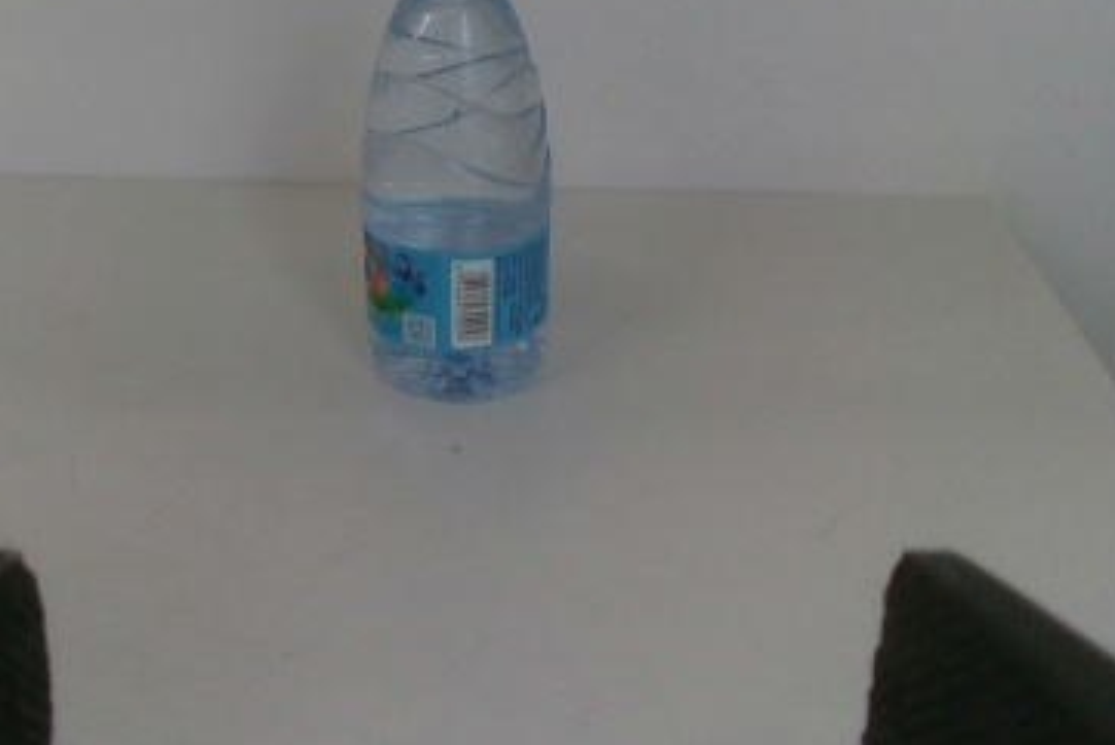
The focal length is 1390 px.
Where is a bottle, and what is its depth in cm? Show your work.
Pixel: (455, 177)
Edge pixels: (362, 153), (548, 153)
Span in the image = 548 − 362 = 186 px
True span ≈ 6.2 cm
Distance = focal length × true span / span in the image = 1390 × 6.2 / 186 = 46.3 cm
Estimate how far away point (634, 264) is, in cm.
59.3
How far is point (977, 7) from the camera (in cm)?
60.6
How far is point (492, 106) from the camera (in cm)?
45.2
